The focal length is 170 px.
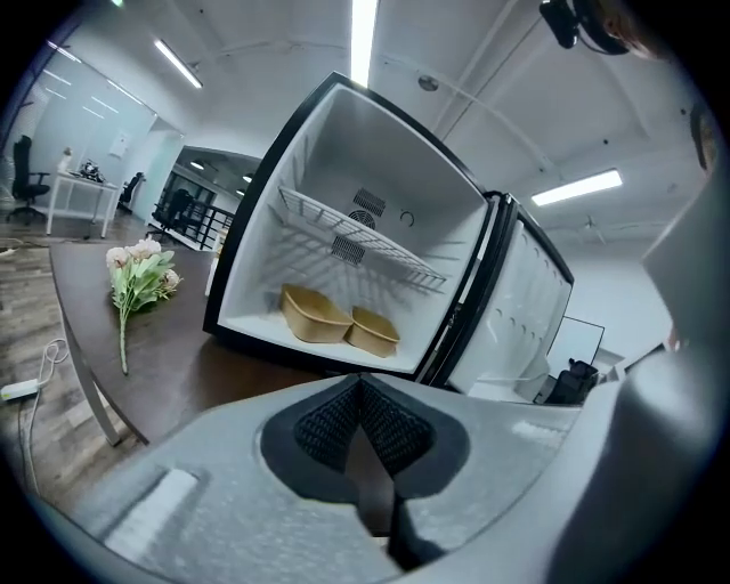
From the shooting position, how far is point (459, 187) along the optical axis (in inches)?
12.18

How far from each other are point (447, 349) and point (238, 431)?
349 mm

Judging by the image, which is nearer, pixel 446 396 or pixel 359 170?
pixel 446 396

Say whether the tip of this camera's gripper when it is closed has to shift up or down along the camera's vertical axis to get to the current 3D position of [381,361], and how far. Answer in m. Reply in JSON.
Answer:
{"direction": "down", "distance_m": 0.090}

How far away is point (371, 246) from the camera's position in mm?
395

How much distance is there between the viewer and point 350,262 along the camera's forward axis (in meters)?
0.468

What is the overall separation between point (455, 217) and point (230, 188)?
4.757m

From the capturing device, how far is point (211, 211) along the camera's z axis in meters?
2.944

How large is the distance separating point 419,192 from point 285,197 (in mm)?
323

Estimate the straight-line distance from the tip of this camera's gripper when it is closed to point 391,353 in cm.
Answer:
28.8

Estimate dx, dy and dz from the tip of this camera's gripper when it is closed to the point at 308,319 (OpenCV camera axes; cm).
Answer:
(-9.0, -0.5, 15.1)

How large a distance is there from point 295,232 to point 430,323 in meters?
0.381

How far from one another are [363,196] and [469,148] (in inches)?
119.53

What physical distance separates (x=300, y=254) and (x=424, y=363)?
392 millimetres

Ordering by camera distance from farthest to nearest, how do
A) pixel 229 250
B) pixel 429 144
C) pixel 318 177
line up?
1. pixel 318 177
2. pixel 429 144
3. pixel 229 250

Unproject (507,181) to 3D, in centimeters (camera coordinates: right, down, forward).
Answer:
(252.4, -185.7, 214.7)

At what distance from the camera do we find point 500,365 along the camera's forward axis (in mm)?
330

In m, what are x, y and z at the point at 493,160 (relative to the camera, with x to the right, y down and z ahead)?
(2.095, -2.045, 1.933)

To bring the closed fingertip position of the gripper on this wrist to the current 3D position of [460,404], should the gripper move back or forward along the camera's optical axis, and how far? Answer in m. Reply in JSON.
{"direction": "back", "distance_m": 0.048}

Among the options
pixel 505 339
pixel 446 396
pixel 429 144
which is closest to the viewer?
pixel 446 396

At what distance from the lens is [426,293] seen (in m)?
0.392

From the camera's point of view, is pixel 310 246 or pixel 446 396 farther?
pixel 310 246

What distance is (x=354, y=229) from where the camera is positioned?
0.299 metres

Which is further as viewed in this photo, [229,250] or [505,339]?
[505,339]

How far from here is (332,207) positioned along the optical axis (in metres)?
0.412

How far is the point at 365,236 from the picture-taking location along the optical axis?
31.4 centimetres

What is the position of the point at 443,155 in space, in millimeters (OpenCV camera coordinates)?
(152, -248, 253)
